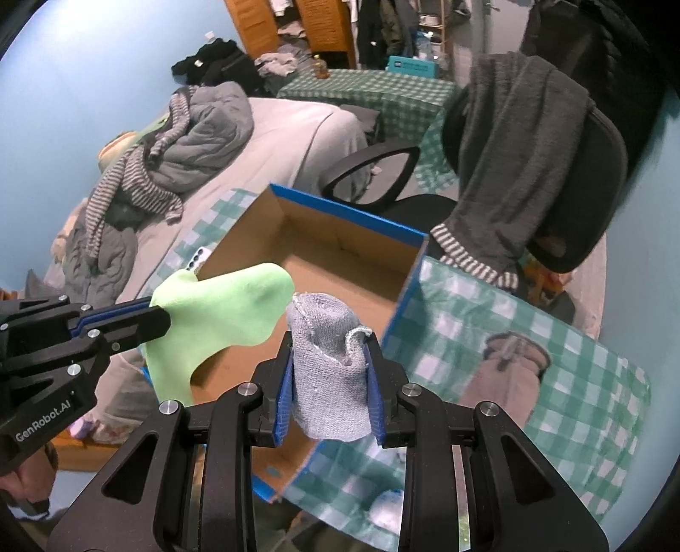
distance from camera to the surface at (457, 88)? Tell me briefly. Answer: It's roughly 113.5 cm from the lens.
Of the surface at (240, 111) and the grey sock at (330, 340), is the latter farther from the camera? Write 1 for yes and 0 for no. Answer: 0
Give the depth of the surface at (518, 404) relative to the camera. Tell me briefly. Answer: The surface at (518, 404) sits about 18.1 cm away.
